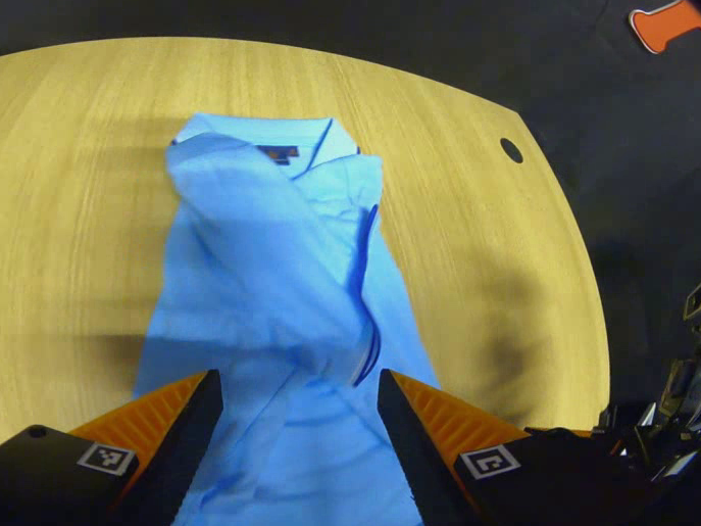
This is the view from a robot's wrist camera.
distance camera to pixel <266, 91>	0.304 m
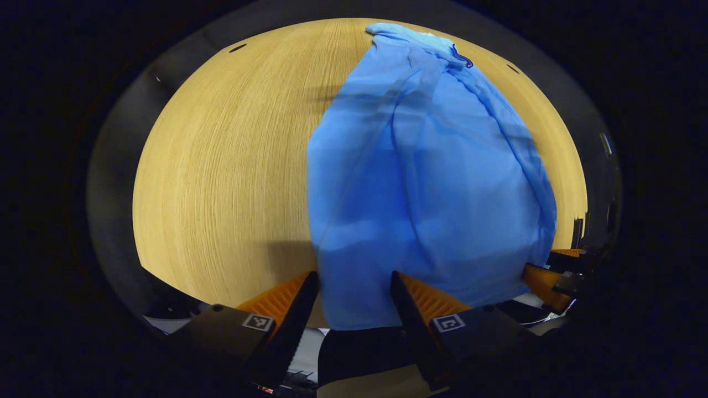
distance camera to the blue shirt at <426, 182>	0.147 m
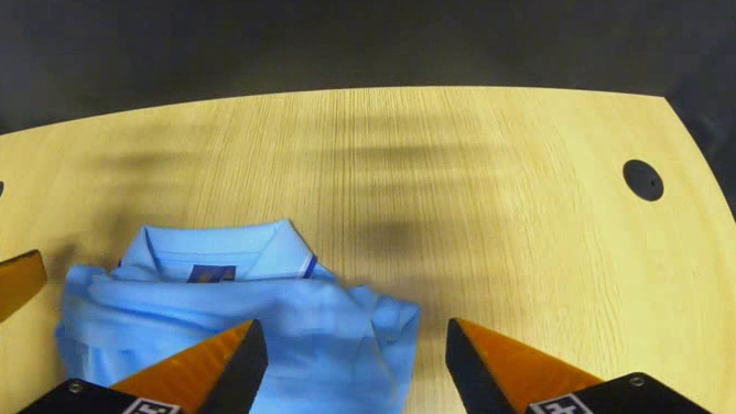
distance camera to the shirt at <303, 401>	0.208 m
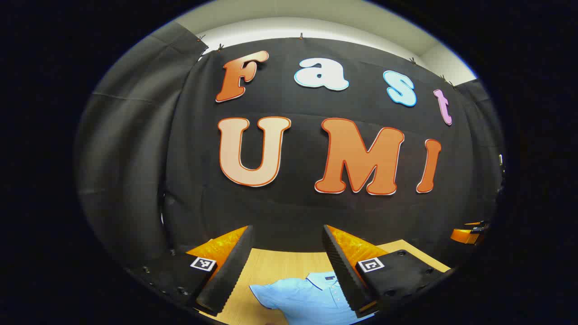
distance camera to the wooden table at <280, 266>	0.479 m
